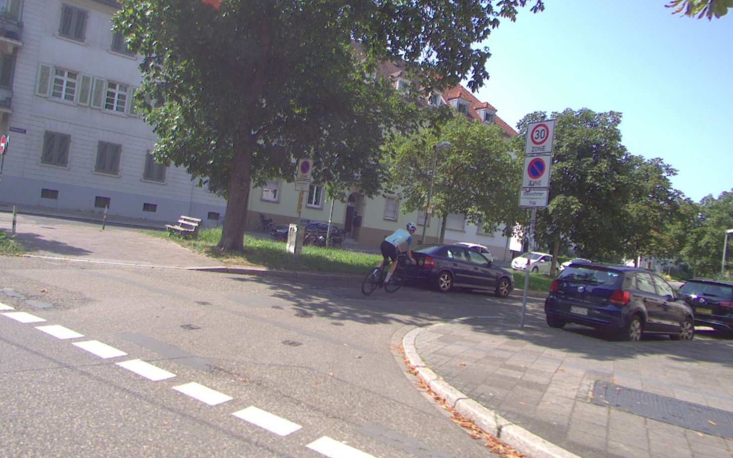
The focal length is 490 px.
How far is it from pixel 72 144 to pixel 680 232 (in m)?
41.2

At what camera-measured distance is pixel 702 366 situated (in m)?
7.54

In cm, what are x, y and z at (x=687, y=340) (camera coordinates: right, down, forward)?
(645, 217, 1021)

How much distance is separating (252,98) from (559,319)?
927 centimetres

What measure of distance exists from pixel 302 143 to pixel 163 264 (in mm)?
4807

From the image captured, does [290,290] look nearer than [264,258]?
Yes

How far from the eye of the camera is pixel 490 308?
12087 mm

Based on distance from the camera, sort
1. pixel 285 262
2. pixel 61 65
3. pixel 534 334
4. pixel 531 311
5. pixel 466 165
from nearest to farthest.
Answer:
pixel 534 334, pixel 531 311, pixel 285 262, pixel 466 165, pixel 61 65

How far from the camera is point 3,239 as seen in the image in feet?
33.1

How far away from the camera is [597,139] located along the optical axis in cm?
2544

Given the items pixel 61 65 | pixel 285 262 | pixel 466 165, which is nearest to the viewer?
pixel 285 262

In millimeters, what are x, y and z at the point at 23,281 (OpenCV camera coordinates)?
(-5329, 781, 7327)

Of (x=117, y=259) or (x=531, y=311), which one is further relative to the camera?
(x=531, y=311)

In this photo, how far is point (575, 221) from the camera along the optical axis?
28371 mm

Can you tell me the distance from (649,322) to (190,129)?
13.2 meters

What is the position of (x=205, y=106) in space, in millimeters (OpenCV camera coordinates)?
(-3836, -2803, 11391)

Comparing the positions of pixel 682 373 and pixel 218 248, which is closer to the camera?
pixel 682 373

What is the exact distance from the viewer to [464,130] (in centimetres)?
2016

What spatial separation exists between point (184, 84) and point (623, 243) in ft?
82.8

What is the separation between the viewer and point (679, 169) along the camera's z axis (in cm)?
3192

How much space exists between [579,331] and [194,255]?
9.80 m

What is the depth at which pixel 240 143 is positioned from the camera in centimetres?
1379

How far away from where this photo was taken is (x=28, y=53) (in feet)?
78.8
